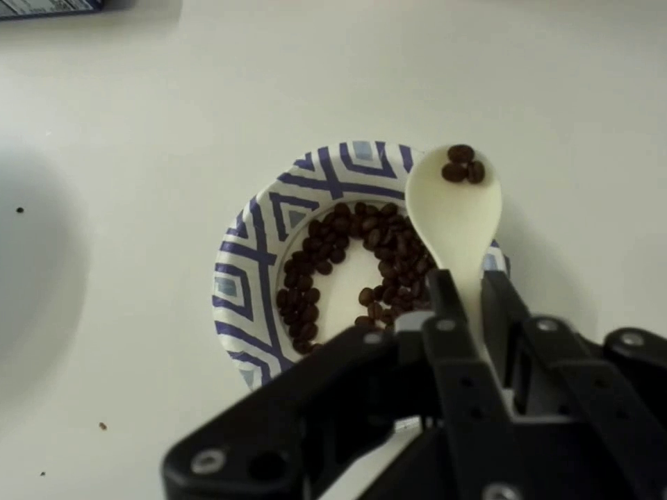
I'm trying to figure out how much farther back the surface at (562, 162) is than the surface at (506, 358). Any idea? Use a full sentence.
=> Behind the surface at (506, 358), at a greater camera distance, sits the surface at (562, 162), by 6 inches.
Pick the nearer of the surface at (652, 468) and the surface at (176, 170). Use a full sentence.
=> Of the surface at (176, 170) and the surface at (652, 468), the one nearer the lens is the surface at (652, 468).
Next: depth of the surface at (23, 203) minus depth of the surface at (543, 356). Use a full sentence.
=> The front-to-back separation from the surface at (543, 356) back to the surface at (23, 203) is 10 inches.
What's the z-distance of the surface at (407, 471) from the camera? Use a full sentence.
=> Seen from the camera, the surface at (407, 471) lies at a depth of 3 inches.
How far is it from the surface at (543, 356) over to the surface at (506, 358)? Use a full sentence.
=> The distance separating the surface at (543, 356) and the surface at (506, 358) is roughly 1 inch.
